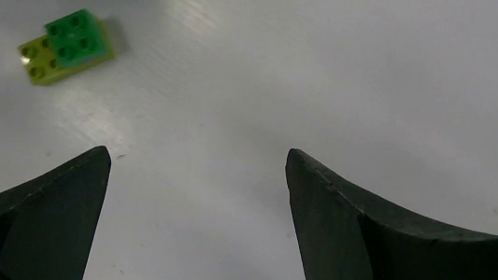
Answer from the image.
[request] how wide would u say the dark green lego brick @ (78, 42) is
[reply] Approx. 3.5 cm.
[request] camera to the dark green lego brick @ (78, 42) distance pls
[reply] Approx. 25.4 cm.
